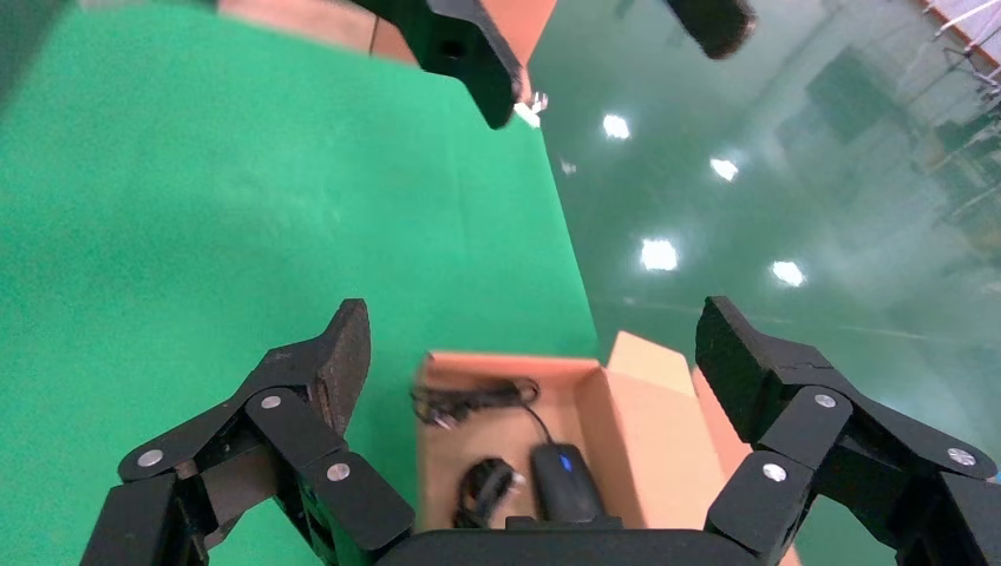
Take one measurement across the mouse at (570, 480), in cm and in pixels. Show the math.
True size: about 5.4 cm
Edges: (536, 493), (590, 473)
Size in the image = sqrt((590 - 536)^2 + (493 - 473)^2) = 58 px
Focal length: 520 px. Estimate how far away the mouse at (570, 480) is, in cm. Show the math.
Distance = focal length * true size / size in the image = 520 * 5.4 / 58 = 48.4 cm
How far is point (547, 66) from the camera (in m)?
2.095
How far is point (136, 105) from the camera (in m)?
0.529
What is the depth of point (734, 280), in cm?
178.4
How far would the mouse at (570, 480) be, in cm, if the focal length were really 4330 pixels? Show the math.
Distance = focal length * true size / size in the image = 4330 * 5.4 / 58 = 403.1 cm
